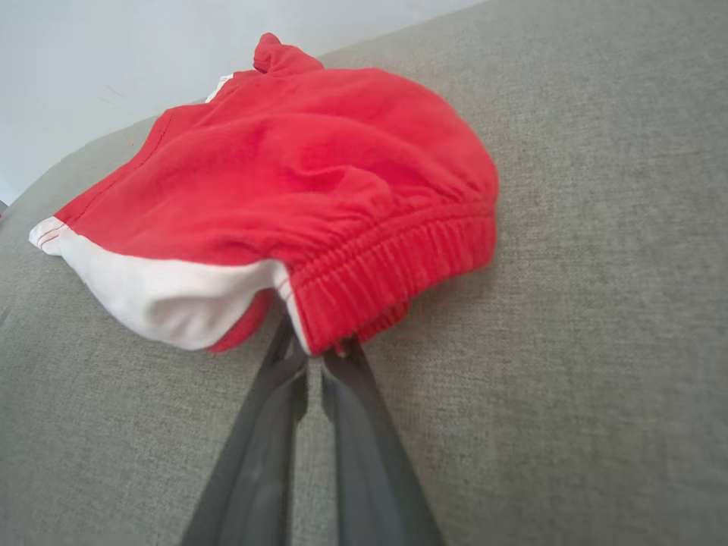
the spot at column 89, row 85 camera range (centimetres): 61.2
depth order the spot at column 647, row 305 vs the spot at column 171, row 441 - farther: spot at column 171, row 441
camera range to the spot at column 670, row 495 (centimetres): 8.2
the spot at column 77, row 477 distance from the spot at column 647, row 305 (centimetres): 21.3
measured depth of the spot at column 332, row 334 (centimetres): 9.1
